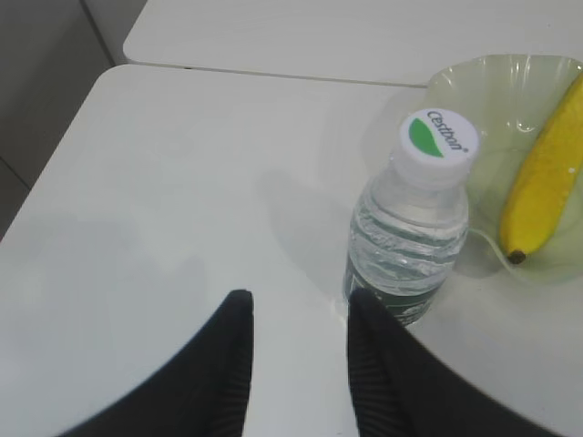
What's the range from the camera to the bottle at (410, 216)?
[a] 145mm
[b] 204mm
[b] 204mm
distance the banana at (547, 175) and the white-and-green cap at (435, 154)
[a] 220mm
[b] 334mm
[a] 220mm
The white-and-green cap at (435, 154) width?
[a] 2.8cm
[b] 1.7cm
[a] 2.8cm
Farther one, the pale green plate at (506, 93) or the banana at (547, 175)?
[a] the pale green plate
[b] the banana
[a] the pale green plate
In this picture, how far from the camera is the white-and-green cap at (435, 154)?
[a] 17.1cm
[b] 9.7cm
[a] 17.1cm
